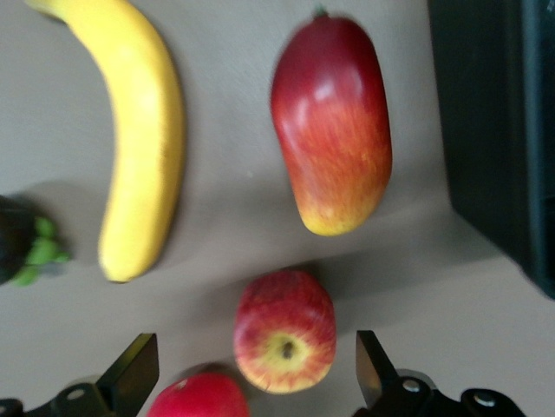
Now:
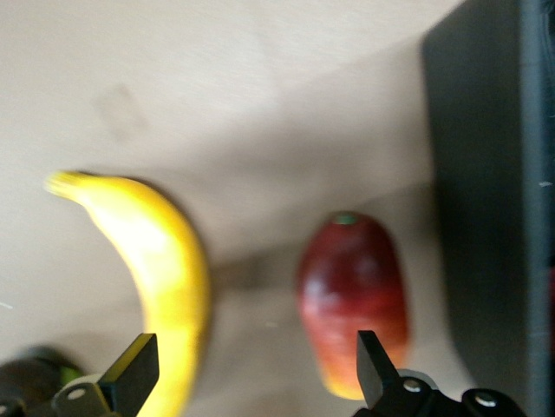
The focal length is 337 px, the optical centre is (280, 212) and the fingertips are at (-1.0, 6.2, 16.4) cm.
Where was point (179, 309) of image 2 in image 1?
[149, 116]
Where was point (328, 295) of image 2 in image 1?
[300, 104]
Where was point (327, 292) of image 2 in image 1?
[299, 100]
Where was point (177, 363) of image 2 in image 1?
[144, 180]
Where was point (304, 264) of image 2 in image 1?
[278, 72]
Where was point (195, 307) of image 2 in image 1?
[166, 118]
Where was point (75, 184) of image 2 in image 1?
out of view
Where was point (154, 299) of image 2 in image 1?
[125, 103]
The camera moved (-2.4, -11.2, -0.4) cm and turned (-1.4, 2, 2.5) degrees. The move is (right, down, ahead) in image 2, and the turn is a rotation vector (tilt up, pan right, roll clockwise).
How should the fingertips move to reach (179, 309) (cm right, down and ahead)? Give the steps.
Match in image 1: (149, 116)
Lens distortion: small
With the camera's turn undone = (149, 116) rotated by (1.4, -2, -2.5) degrees = (130, 112)
Parallax in y = 112 - 309 = -197 px
Pixels from centre = 112 - 212 = -100 px
Depth = (focal length × move down - pixels from centre × move ahead) / parallax = (337 × (-11.2) - (-100) × (-0.4)) / (-197) = (-3774.4 - 40) / (-197) = -3814.4 / (-197) = 19.4 cm
Right of the camera = (x - centre x) × depth / focal length = (179 - 280) × 19.4 / 337 = -5.8 cm
Down from the camera = (y - centre y) × depth / focal length = (309 - 212) × 19.4 / 337 = 5.6 cm
From the fingertips = (right, down, depth) - fingertips = (-5.8, 5.6, 19.4) - (-1.0, 6.2, 16.4) = (-4.8, -0.6, 3.0) cm
Between the fingers? no
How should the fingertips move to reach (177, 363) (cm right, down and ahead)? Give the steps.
Match in image 1: (144, 180)
Lens distortion: small
With the camera's turn undone = (144, 180) rotated by (1.4, -2, -2.5) degrees = (128, 177)
Parallax in y = 177 - 363 = -186 px
Pixels from centre = 177 - 212 = -35 px
Depth = (focal length × move down - pixels from centre × move ahead) / parallax = (337 × (-11.2) - (-35) × (-0.4)) / (-186) = (-3774.4 - 14) / (-186) = -3788.4 / (-186) = 20.4 cm
Right of the camera = (x - centre x) × depth / focal length = (177 - 280) × 20.4 / 337 = -6.2 cm
Down from the camera = (y - centre y) × depth / focal length = (363 - 212) × 20.4 / 337 = 9.1 cm
From the fingertips = (right, down, depth) - fingertips = (-6.2, 9.1, 20.4) - (-1.0, 6.2, 16.4) = (-5.2, 2.9, 4.0) cm
Between the fingers? no
